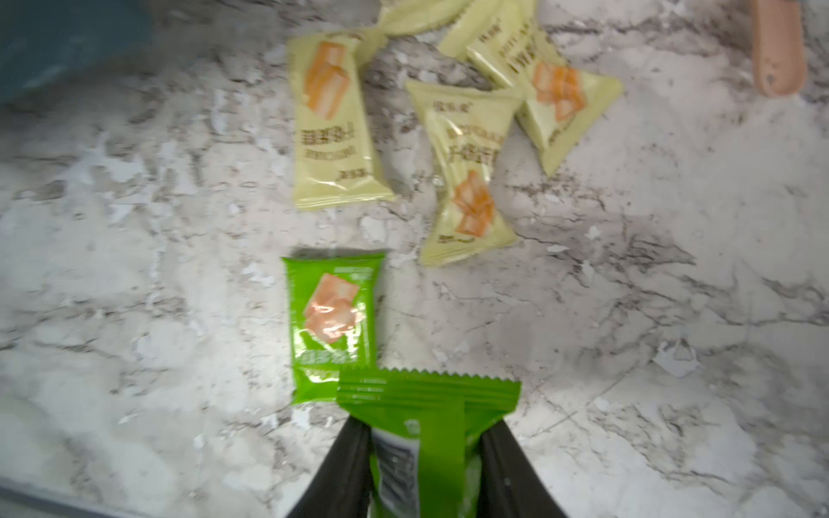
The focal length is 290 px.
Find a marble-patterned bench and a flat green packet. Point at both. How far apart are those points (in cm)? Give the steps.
Marble-patterned bench: pixel (135, 268), depth: about 16.0 cm
Flat green packet: pixel (334, 322), depth: about 14.6 cm
Difference across the image: about 11.7 cm
Depth difference = 16.0 - 14.6 = 1.4 cm
Total distance = sqrt(difference across the image^2 + depth difference^2) = sqrt(11.7^2 + 1.4^2) = 11.8 cm
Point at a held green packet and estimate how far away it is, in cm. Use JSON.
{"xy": [425, 399], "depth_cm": 7.1}
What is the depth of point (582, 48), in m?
0.160
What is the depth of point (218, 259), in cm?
16.0
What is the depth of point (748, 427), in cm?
16.6
